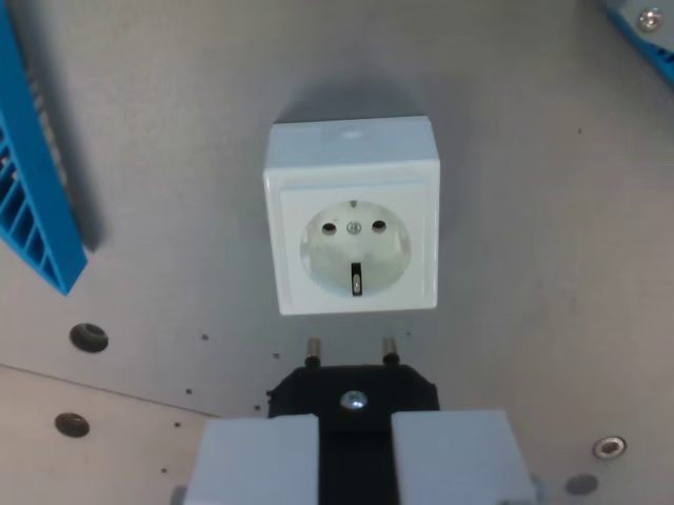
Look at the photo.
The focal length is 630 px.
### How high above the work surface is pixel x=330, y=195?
Around 50 mm.

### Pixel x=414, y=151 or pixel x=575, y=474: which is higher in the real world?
Pixel x=414, y=151.

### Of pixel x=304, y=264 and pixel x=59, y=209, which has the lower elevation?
Pixel x=59, y=209.

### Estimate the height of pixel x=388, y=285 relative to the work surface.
Around 48 mm.

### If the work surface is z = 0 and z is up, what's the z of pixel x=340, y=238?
Around 35 mm.

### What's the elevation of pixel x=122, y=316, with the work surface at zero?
Around 0 mm.

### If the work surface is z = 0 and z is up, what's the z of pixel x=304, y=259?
Around 48 mm.

